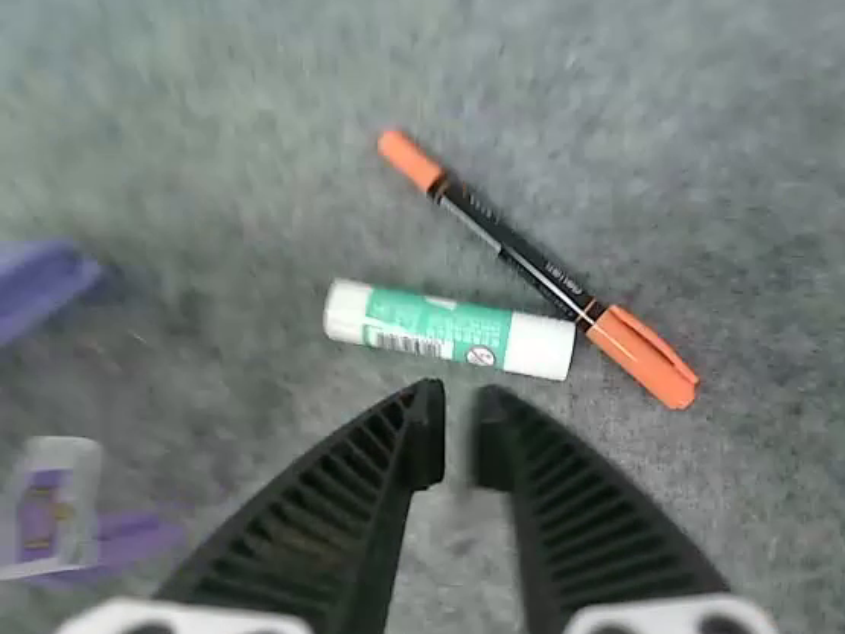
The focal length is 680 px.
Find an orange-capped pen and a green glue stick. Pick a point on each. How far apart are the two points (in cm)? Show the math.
Orange-capped pen: at (535, 268), depth ≈ 24.8 cm
Green glue stick: at (448, 331), depth ≈ 23.3 cm
Difference across the image ≈ 3.7 cm
Depth difference = 24.8 − 23.3 = 1.5 cm
Distance = √(difference across the image² + depth difference²) = √(3.7² + 1.5²) = 4.0 cm
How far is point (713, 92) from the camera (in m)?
0.270
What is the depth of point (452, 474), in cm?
23.5
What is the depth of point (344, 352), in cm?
24.8
